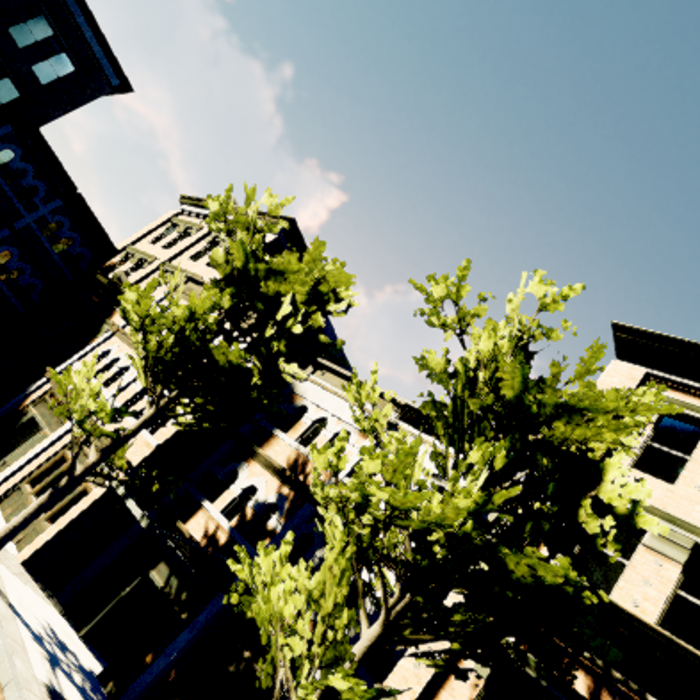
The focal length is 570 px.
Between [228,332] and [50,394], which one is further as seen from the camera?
[50,394]

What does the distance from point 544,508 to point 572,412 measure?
2146 millimetres

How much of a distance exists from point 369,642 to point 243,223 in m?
9.03

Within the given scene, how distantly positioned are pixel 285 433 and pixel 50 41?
23.1 meters

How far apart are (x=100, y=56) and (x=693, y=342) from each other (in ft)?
94.7

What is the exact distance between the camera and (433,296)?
1003 cm

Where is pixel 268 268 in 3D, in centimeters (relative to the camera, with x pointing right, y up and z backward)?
(-198, 203, -1341)

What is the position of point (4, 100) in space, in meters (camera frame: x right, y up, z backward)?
(-16.54, 11.99, -25.54)

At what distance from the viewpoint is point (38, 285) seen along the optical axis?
1120 inches

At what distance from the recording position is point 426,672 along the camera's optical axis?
11.9m

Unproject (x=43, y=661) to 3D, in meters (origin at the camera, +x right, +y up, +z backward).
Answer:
(-5.87, -5.83, -11.54)

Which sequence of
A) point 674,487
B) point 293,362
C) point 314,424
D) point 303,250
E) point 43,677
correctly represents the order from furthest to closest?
point 303,250, point 314,424, point 293,362, point 674,487, point 43,677

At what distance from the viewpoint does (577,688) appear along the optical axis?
1113 cm

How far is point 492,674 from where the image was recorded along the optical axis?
1181 cm

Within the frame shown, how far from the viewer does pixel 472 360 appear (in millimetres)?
10037

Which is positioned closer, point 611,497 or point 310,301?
point 611,497

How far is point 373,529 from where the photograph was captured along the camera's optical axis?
1021 centimetres

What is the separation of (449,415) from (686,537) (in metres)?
5.81

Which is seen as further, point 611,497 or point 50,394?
point 50,394

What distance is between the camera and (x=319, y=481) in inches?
403

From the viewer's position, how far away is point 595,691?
11.0 metres

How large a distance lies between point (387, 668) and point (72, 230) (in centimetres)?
2515

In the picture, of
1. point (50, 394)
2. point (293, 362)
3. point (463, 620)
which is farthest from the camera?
point (50, 394)
